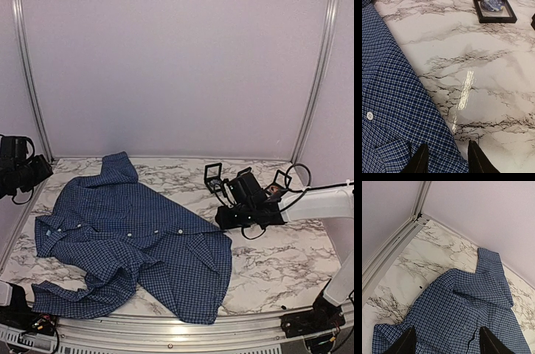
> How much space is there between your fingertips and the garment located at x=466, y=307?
195 millimeters
